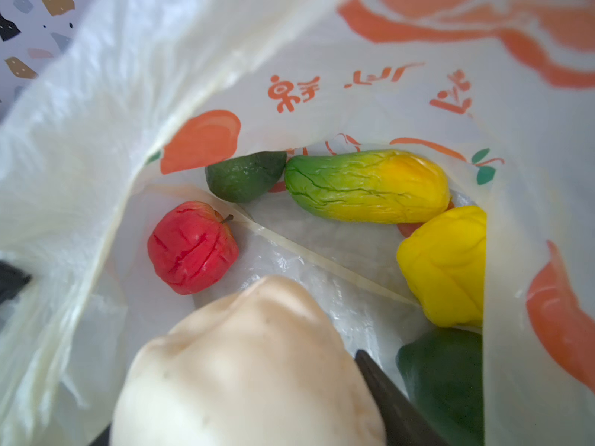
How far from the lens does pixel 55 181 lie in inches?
2.32

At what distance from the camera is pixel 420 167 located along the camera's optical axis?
180mm

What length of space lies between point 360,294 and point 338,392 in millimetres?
144

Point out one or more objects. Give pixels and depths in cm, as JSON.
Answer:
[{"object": "yellow fruit", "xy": [443, 266], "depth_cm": 15.6}, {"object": "red fruit", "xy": [192, 247], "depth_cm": 19.1}, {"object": "green-yellow fruit", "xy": [366, 185], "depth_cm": 18.7}]

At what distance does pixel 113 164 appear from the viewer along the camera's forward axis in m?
0.059

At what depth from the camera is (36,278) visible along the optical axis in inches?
3.26

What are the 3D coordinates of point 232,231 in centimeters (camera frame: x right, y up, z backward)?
(-6.6, -0.8, -24.4)

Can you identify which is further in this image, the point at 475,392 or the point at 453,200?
the point at 453,200

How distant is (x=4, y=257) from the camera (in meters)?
0.074

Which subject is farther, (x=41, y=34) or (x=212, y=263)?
(x=41, y=34)

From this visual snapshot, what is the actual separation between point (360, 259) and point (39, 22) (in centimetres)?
60.5

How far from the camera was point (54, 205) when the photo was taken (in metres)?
0.064

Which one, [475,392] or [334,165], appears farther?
[334,165]

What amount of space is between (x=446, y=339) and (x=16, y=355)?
0.649 feet

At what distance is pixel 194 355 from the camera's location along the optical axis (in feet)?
0.210

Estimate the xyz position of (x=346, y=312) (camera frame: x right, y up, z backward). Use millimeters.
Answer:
(38, -67, -207)

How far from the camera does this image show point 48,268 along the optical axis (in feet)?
0.266

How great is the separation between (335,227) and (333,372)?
0.519 feet
